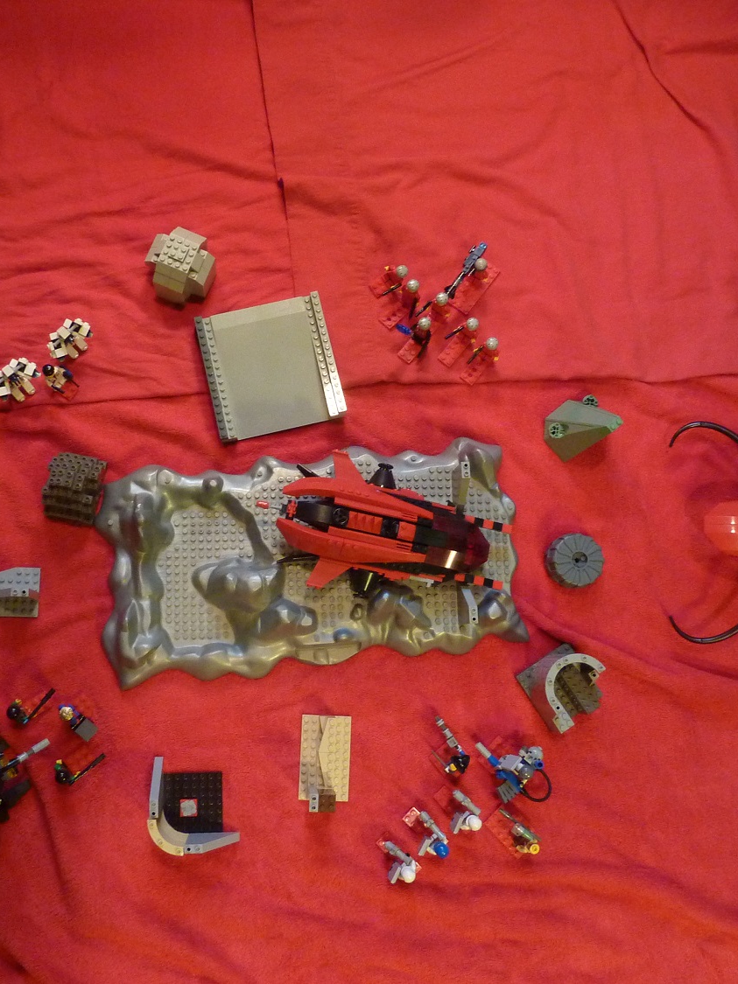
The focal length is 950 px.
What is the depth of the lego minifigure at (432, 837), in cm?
89.0
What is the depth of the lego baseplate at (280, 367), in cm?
96.2
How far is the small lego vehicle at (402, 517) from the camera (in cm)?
91.1
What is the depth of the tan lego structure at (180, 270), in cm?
97.3
